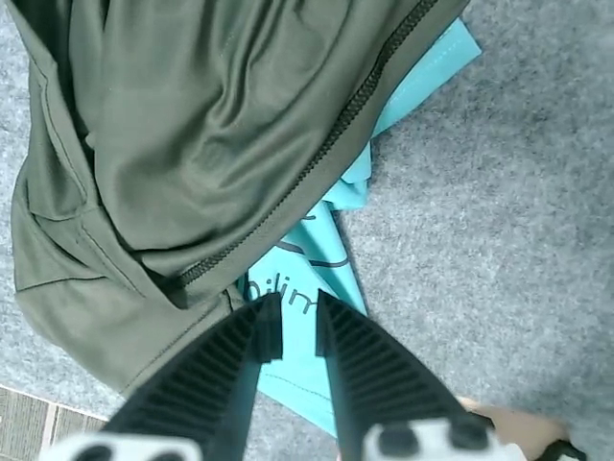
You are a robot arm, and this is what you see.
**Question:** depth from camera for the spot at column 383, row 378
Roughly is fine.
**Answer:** Approximately 9 centimeters

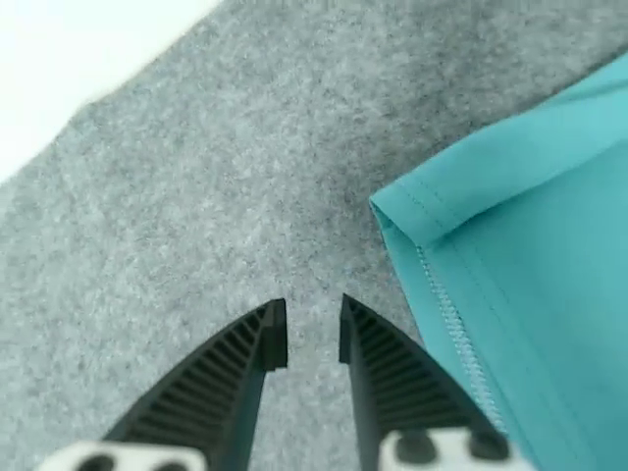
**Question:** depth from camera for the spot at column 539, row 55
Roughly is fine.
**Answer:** Approximately 18 centimeters

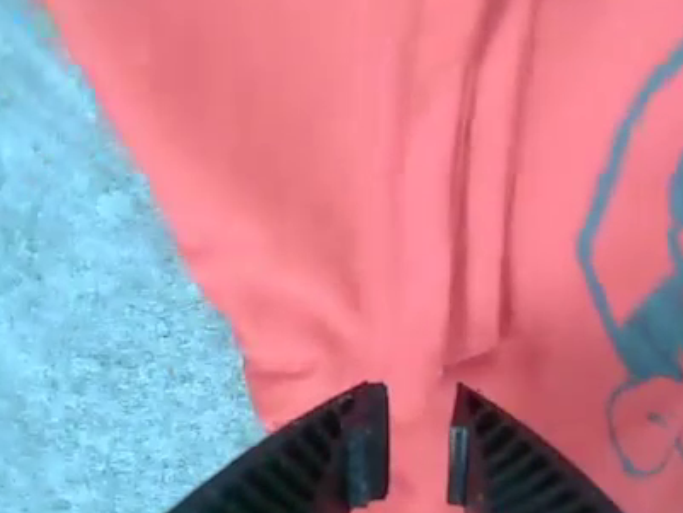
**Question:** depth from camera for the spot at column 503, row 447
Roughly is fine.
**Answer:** Approximately 11 centimeters

